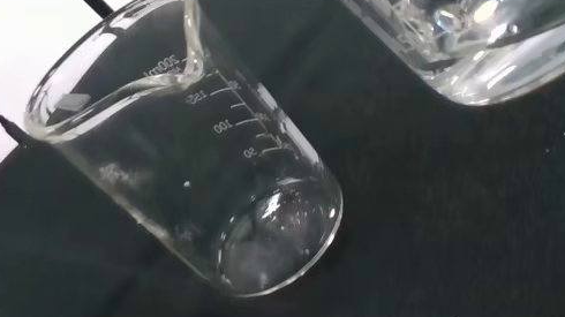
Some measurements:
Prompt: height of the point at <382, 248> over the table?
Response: 0.0 cm

